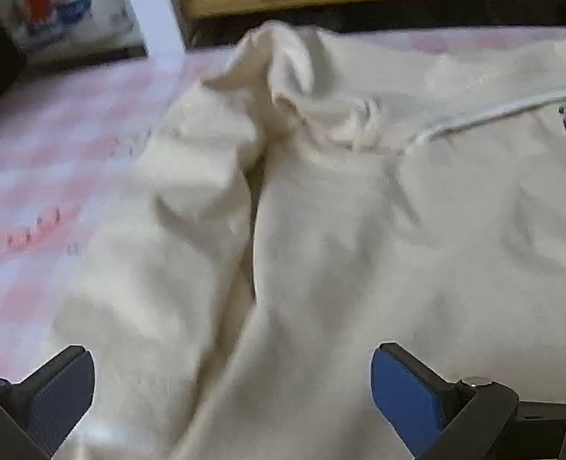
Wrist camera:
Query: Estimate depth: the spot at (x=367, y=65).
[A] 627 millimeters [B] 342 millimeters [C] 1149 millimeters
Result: B
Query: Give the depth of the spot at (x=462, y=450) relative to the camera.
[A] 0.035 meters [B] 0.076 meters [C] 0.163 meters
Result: B
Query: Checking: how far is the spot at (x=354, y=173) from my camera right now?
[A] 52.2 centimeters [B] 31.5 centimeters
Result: B
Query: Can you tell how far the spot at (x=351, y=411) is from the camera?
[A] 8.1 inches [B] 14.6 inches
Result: A
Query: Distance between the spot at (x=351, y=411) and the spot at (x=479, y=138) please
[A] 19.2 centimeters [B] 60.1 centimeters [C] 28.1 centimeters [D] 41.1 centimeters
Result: A
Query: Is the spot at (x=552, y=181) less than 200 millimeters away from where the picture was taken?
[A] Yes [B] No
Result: B
